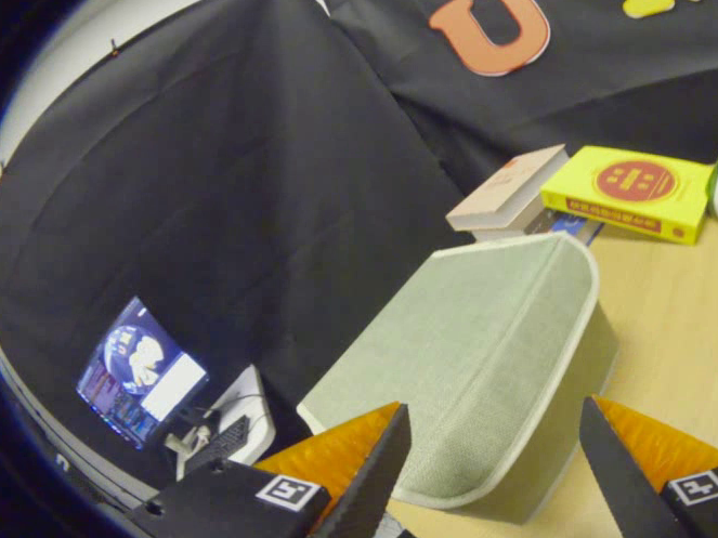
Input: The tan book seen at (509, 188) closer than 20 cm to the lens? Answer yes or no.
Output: no
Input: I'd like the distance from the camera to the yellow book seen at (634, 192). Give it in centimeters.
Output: 37.1 cm
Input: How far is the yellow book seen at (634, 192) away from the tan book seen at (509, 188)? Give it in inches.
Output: 9.1 in
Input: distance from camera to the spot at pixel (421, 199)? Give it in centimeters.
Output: 103.5 cm
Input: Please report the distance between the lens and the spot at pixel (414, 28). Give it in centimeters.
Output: 77.2 cm
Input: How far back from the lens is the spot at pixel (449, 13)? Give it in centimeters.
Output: 66.1 cm
